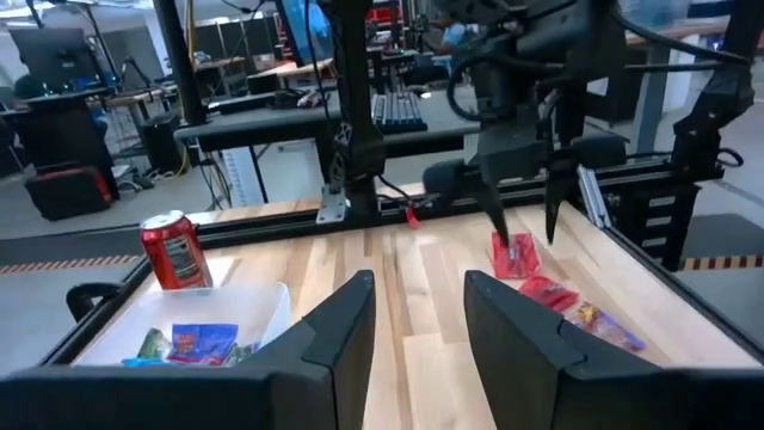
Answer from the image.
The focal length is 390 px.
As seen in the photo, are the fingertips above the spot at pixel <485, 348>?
Yes.
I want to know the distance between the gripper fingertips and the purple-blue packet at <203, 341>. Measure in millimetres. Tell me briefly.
approx 400 mm
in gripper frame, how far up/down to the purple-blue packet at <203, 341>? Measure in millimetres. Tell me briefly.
The gripper should go 218 mm down.
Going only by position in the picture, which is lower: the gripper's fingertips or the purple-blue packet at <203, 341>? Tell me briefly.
In the picture, the purple-blue packet at <203, 341> appears lower than the gripper's fingertips.
